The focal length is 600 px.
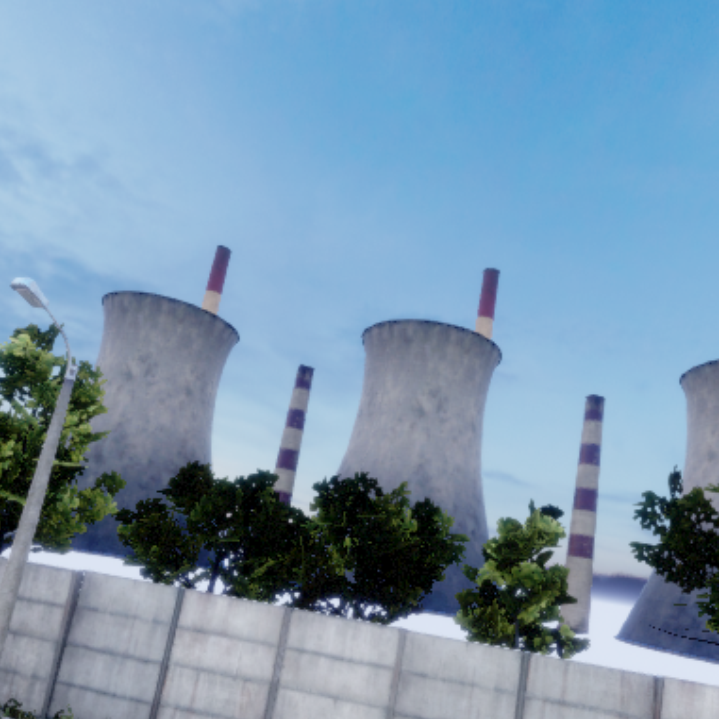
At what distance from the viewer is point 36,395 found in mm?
20264

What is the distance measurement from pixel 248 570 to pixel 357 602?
3.89m

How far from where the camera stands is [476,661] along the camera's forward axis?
12969 mm

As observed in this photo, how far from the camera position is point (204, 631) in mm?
14640

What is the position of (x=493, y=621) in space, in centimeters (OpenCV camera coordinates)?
(406, 804, 1705)

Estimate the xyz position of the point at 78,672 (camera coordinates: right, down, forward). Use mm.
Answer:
(-7160, 8135, 14903)

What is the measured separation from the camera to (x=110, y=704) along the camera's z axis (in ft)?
47.4

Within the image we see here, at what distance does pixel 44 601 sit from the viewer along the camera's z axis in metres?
15.6

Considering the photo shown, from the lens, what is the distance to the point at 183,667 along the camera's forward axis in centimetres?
1442

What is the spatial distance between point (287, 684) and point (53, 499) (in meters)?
10.2

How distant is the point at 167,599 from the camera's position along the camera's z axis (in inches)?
596

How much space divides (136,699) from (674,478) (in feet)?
55.2

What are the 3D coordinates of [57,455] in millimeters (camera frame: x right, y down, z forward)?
(-9935, 3434, 20388)

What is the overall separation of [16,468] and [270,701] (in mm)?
10361

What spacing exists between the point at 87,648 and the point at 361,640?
23.5ft

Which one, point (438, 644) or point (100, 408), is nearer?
point (438, 644)

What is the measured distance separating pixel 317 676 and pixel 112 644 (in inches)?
216

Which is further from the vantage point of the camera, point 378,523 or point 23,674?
point 378,523

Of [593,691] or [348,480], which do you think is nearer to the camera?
[593,691]

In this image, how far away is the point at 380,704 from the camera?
1317cm

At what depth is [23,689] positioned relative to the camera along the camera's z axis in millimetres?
14990

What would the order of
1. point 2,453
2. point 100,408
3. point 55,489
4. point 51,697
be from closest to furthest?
1. point 51,697
2. point 2,453
3. point 55,489
4. point 100,408

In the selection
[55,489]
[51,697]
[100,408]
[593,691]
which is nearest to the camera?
[593,691]
